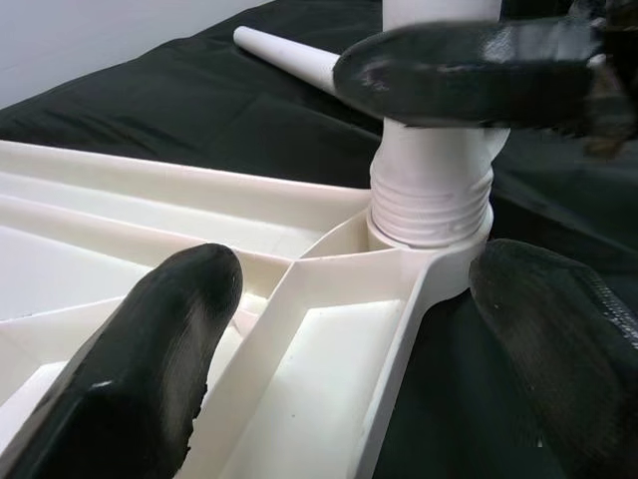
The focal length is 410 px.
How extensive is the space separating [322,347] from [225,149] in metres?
0.20

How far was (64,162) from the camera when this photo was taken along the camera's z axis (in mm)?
293

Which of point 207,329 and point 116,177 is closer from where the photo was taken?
point 207,329

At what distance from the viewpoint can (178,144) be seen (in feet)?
1.12

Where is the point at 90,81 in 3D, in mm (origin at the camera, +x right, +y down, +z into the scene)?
(-261, -176, 453)

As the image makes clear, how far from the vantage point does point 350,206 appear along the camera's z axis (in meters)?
0.21

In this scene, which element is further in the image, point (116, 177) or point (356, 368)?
point (116, 177)

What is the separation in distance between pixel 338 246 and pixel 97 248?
0.16m

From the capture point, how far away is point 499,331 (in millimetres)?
89

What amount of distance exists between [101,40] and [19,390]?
0.46 metres

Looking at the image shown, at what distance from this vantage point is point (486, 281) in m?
0.09

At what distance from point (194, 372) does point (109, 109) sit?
408 mm

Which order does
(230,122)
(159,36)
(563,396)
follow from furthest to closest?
(159,36) > (230,122) > (563,396)

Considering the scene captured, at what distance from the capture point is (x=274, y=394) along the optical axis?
6.35 inches

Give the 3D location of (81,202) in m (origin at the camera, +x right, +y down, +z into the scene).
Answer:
(-0.173, -0.026, 0.290)

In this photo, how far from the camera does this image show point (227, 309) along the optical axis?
0.09 meters

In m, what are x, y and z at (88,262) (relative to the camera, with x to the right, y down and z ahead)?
(-0.143, 0.015, 0.247)

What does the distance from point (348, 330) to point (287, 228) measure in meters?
0.09

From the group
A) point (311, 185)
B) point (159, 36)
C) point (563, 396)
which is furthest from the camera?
point (159, 36)

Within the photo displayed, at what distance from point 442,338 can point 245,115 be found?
0.26 m

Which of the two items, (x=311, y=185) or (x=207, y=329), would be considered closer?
(x=207, y=329)

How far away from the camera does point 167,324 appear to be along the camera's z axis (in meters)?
0.07

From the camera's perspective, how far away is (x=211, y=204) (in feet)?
0.84
